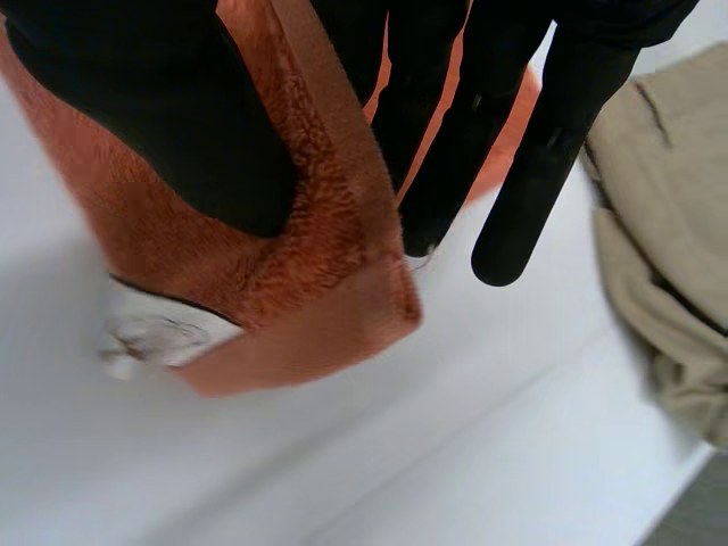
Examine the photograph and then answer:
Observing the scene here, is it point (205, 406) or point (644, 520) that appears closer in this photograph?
point (205, 406)

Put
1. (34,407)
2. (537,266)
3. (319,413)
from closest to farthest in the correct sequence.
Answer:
(34,407) → (319,413) → (537,266)

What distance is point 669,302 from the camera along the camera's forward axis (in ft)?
0.92

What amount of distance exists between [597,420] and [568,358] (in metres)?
0.04

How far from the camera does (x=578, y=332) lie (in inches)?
10.79

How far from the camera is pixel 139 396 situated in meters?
0.18

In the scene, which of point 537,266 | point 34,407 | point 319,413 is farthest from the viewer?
point 537,266

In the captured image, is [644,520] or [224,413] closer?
[224,413]

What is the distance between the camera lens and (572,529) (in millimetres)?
265

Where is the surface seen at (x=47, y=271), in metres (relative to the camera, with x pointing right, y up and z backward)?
(-0.121, -0.001, -0.172)

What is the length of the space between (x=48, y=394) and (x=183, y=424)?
0.05 meters

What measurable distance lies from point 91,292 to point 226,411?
2.93 inches

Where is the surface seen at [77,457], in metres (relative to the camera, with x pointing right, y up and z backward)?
(-0.112, -0.075, -0.175)

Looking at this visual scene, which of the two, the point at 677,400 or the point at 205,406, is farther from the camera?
the point at 677,400

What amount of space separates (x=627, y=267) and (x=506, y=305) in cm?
9.7

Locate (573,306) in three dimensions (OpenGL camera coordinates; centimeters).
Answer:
(13.2, -2.3, -27.5)

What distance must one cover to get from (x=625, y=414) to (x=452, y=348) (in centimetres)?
13.6

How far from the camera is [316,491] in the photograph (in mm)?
210

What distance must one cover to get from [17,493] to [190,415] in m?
0.07

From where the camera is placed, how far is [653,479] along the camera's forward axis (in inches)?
11.42

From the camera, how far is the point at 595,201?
300mm

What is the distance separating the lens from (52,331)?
0.568ft

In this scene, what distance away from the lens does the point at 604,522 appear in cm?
27.5
